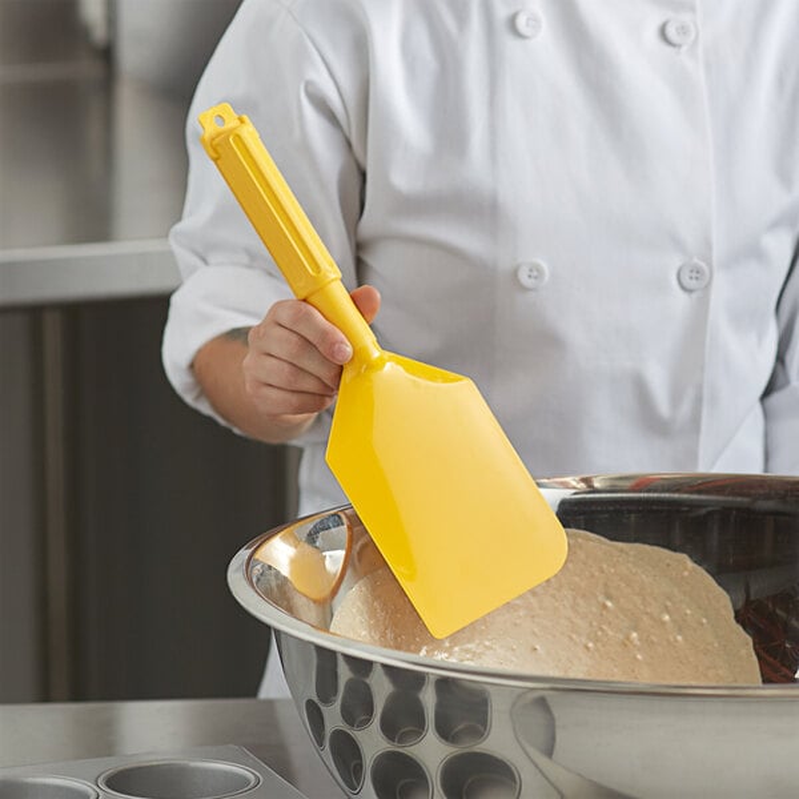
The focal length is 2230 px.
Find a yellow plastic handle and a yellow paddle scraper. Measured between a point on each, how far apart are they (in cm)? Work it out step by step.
Yellow plastic handle: at (281, 223), depth ≈ 131.3 cm
Yellow paddle scraper: at (404, 428), depth ≈ 133.5 cm
Offset in the image plane ≈ 14.1 cm
Depth offset = 133.5 − 131.3 = 2.2 cm
Straight-line distance = √(offset in the image plane² + depth offset²) = √(14.1² + 2.2²) = 14.3 cm
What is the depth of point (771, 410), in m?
1.807
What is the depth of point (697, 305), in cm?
170.8
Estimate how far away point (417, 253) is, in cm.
171.0
